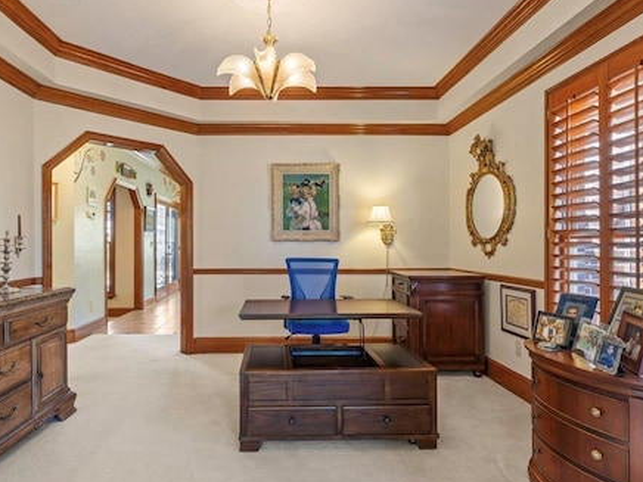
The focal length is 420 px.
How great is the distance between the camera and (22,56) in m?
3.08

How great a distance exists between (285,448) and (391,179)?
3.40 m

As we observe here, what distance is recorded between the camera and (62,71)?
142 inches

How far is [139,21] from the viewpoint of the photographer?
321 centimetres

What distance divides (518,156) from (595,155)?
37.5 inches

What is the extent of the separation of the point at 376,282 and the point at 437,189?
4.34 feet

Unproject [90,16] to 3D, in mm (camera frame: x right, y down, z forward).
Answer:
(-1818, -1759, 3124)

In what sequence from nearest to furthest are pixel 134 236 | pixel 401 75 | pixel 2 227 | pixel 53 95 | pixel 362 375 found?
pixel 362 375 < pixel 2 227 < pixel 53 95 < pixel 401 75 < pixel 134 236

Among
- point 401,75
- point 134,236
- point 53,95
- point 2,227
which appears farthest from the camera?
point 134,236

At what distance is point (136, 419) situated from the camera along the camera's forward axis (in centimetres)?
293

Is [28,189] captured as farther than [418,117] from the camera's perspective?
No

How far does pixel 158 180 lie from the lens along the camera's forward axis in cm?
919

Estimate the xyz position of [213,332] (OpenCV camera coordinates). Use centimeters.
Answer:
(-130, 109, 480)

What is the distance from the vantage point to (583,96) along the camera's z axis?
2.97 meters

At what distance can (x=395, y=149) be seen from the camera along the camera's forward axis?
5099mm

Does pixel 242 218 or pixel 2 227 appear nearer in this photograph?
pixel 2 227

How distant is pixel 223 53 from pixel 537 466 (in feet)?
12.8

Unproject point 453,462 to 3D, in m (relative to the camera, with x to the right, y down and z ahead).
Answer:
(0.77, 1.31, 2.52)

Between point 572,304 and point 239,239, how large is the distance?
11.3 feet

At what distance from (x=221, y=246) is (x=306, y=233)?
1.02m

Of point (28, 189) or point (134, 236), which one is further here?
point (134, 236)

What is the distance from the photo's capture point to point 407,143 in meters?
5.11

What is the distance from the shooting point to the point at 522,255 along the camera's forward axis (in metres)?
3.70
